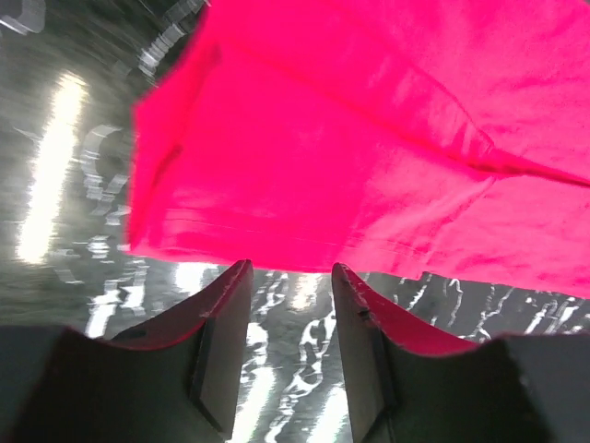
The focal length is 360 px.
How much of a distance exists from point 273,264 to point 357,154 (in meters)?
0.088

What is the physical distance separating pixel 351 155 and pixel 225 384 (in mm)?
162

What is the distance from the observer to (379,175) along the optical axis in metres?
0.234

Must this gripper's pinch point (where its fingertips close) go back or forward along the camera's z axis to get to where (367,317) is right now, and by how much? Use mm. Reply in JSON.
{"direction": "back", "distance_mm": 61}

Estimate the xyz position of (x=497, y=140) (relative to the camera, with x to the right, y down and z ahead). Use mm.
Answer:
(150, -63, 267)

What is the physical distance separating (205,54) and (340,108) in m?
0.081

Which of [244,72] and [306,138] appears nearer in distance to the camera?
[244,72]

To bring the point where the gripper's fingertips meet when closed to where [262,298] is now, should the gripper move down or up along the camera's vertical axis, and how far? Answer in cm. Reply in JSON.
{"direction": "down", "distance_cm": 3.2}

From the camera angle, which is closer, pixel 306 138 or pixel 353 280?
pixel 353 280

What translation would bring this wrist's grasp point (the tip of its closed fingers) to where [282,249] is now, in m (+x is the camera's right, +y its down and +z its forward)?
(-0.007, -0.003, 0.085)

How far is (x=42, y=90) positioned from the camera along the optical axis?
166mm

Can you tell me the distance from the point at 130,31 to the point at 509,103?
0.250 meters

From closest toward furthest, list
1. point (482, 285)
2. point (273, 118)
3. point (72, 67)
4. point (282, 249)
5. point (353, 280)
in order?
point (353, 280) → point (72, 67) → point (273, 118) → point (282, 249) → point (482, 285)

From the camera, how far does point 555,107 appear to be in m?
0.274

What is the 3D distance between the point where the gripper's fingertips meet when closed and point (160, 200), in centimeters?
9.1

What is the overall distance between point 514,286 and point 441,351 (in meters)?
0.330

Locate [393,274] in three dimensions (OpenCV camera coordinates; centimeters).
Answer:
(7.6, 3.9, 28.4)

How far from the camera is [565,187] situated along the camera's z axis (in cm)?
30.9

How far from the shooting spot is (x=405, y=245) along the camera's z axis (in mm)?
275

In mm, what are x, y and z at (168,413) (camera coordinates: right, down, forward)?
(-22, 33, 62)

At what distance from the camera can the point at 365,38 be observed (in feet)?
0.676

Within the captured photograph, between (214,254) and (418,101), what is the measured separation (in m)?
0.162

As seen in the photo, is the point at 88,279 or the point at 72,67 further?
the point at 88,279

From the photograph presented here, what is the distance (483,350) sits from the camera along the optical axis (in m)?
0.037

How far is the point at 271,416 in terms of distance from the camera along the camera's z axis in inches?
11.86

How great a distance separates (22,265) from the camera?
0.192 metres

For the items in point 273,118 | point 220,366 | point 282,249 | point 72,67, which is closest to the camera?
point 220,366
